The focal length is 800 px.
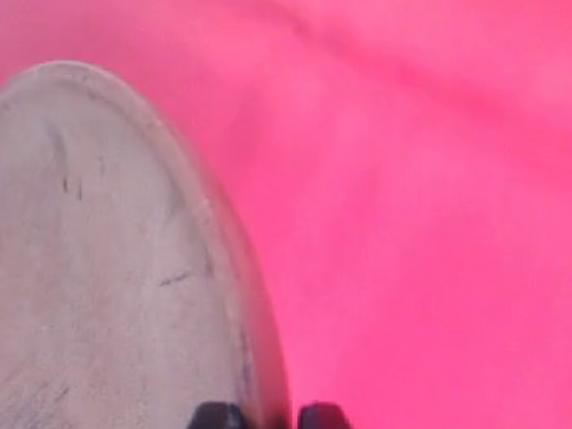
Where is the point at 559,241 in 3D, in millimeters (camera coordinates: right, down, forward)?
(71, 7, 210)

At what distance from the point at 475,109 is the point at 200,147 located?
0.326ft

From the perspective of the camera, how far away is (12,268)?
0.178 metres

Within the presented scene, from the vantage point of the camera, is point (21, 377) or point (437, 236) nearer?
point (21, 377)

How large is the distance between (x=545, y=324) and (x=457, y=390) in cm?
3.0

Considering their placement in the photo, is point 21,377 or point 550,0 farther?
point 550,0

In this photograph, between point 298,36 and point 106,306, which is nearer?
point 106,306

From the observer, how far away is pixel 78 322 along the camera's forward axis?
15.8cm

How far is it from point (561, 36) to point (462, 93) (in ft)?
0.097

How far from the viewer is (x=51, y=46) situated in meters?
0.336

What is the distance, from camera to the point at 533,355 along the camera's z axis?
208mm

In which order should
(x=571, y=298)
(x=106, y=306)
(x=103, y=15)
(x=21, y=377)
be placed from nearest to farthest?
(x=106, y=306) < (x=21, y=377) < (x=571, y=298) < (x=103, y=15)

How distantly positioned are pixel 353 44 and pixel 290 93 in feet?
0.086

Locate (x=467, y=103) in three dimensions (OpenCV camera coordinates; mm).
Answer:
(52, -32, 231)

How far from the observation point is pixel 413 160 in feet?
0.779

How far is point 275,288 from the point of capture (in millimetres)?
257

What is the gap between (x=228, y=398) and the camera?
12.2 centimetres

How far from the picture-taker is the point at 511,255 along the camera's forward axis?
216mm

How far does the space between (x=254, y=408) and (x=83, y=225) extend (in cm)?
6.4

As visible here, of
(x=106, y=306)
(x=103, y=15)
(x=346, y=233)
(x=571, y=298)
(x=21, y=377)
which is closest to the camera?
(x=106, y=306)

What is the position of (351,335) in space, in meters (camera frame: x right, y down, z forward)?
(0.020, 0.036, 0.238)

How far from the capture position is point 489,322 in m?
0.216
